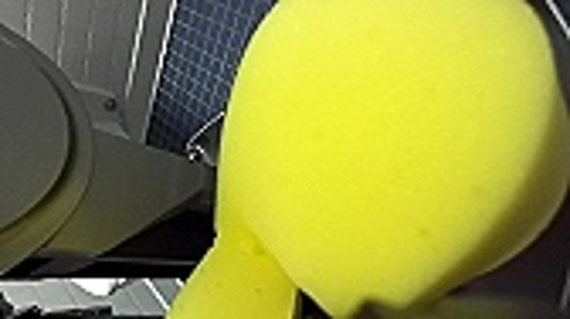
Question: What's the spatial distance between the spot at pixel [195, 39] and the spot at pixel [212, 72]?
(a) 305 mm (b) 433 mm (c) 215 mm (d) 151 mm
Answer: d

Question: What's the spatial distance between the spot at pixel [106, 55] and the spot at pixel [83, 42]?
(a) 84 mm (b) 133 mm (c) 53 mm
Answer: a

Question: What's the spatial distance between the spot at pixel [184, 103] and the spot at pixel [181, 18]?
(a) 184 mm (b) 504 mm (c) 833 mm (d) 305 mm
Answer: d

